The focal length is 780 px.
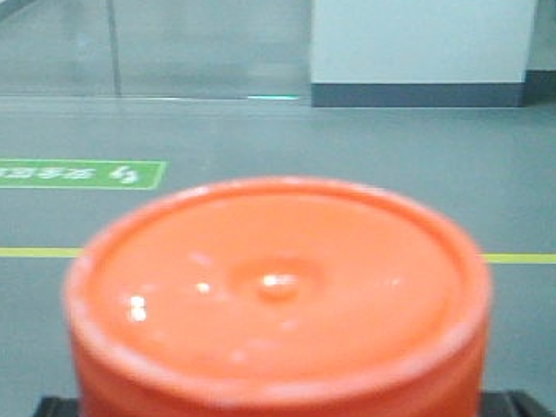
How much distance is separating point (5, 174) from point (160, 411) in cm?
297.5

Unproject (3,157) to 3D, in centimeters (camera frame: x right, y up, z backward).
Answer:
(-106.1, 19.9, -304.2)

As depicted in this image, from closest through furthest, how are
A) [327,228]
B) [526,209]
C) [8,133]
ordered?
[327,228] < [526,209] < [8,133]

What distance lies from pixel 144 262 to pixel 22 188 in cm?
280.3

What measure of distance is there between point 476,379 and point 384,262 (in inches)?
0.62

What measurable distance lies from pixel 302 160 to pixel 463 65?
1.008 m

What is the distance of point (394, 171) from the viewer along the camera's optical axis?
2896 millimetres

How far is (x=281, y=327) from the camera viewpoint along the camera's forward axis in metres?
0.076

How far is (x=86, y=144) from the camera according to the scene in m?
3.165

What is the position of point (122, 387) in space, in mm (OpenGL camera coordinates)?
(-14, -16, -71)

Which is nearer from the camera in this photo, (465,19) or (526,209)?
(526,209)

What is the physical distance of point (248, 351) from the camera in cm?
7.3

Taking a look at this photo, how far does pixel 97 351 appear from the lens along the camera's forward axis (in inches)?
2.90

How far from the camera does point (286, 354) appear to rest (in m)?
0.073

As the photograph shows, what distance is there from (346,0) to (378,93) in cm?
43.9

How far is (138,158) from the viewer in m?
3.012

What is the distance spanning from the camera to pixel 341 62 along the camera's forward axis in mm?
3523

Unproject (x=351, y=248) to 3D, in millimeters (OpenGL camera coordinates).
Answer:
(8, -4, -87)

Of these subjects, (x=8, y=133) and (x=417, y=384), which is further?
(x=8, y=133)

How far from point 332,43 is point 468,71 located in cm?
62.2

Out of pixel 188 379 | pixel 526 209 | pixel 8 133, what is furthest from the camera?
pixel 8 133

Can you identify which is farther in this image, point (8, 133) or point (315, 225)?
point (8, 133)

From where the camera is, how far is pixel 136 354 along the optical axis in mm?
73
